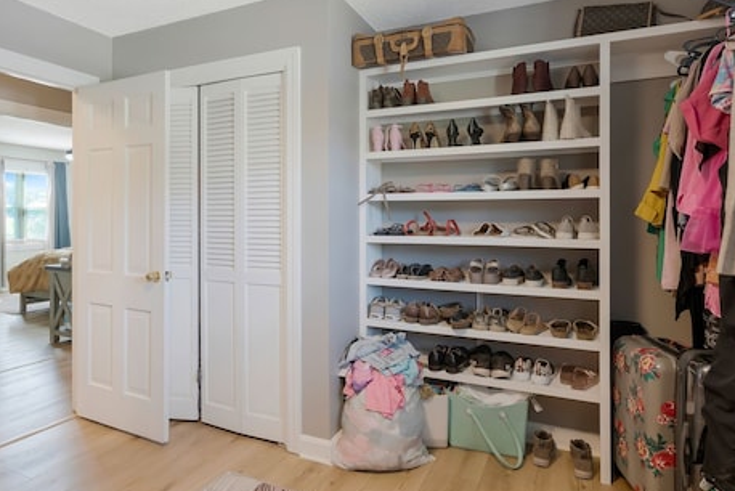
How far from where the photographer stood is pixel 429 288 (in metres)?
2.58

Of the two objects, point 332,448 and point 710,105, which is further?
point 332,448

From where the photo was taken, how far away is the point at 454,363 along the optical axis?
99.4 inches

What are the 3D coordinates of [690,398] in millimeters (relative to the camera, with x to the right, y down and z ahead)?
(1179, 560, 1830)

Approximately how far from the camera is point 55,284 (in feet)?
14.0

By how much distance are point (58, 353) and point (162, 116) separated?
2.86 metres

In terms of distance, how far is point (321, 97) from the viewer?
7.58 feet

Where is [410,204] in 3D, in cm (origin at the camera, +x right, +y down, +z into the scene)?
(25, -25, 283)

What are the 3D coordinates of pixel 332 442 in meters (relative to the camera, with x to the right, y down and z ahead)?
(-0.19, 1.00, 2.40)

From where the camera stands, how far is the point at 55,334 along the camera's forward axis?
4264mm

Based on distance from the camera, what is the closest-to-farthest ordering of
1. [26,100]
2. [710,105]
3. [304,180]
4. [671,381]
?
1. [710,105]
2. [671,381]
3. [304,180]
4. [26,100]

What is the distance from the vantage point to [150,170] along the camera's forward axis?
2444 millimetres

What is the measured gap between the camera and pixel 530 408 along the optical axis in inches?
102

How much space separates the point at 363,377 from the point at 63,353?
320 cm

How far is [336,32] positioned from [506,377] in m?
1.98

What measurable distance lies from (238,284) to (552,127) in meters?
1.84

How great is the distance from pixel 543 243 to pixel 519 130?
584 millimetres

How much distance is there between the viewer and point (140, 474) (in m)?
2.19

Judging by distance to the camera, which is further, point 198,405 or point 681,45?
point 198,405

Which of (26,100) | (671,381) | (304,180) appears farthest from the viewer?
(26,100)

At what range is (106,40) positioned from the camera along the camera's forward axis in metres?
2.79

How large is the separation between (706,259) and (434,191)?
1.22 metres

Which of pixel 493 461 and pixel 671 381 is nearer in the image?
pixel 671 381
